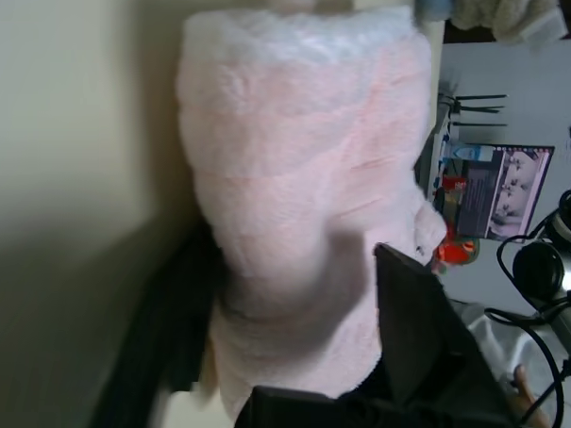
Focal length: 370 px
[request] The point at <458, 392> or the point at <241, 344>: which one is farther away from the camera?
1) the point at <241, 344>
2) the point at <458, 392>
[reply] 1
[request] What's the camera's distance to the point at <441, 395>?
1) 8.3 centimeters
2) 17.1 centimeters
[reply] 1
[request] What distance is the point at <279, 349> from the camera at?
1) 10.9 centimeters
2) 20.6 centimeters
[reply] 1
